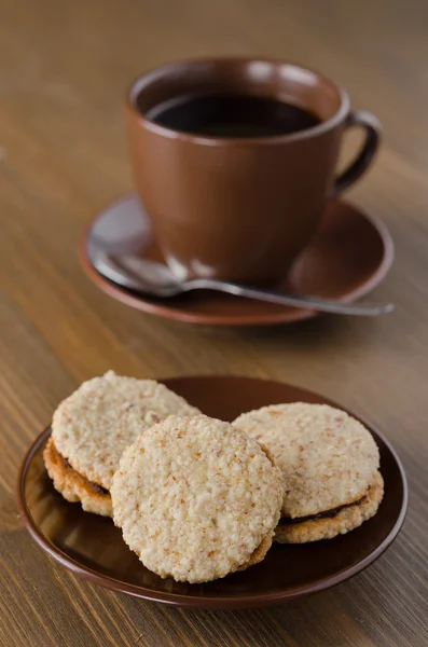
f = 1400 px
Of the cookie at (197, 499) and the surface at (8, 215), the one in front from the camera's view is the cookie at (197, 499).
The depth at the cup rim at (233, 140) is 23.4 inches.
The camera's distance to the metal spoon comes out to 24.6 inches.
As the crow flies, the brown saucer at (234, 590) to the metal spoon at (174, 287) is 7.8 inches.
